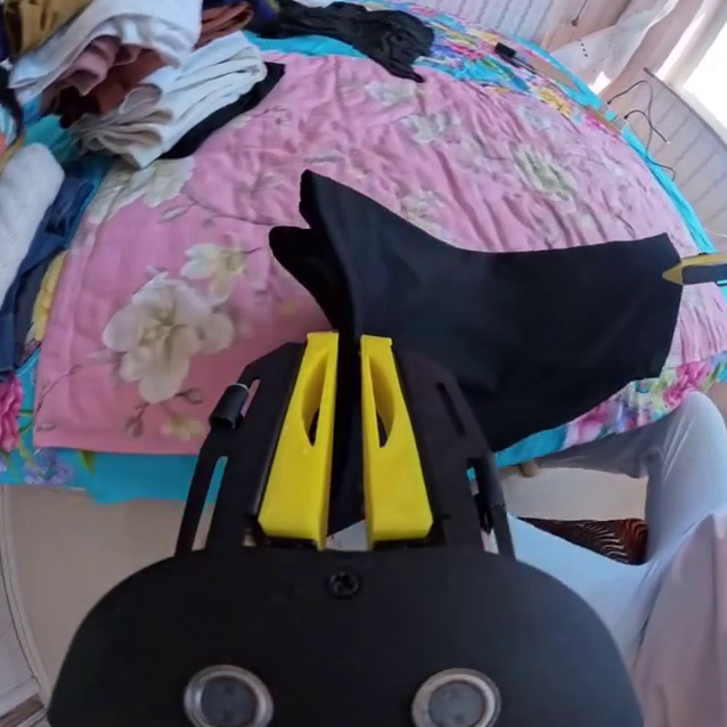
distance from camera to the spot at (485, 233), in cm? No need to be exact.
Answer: 47
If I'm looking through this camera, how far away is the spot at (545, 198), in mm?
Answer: 552
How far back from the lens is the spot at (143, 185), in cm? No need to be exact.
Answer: 37
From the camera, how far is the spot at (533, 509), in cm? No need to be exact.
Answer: 102
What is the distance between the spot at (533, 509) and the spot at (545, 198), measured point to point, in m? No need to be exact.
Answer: 1.02
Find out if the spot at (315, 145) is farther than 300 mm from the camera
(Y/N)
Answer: Y
